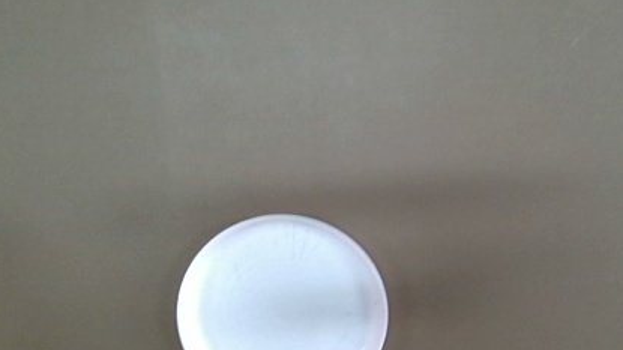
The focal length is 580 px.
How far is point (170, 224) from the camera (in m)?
0.51
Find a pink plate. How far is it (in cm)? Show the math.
Pixel: (281, 313)
Edges: (176, 314), (388, 314)
Size in the image = 388 - 176 = 212 px
Physical size ≈ 18.7 cm
Distance from the camera = focal length * physical size / size in the image = 580 * 18.7 / 212 = 51.2 cm
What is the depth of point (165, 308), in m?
0.53
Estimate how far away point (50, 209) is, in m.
0.50
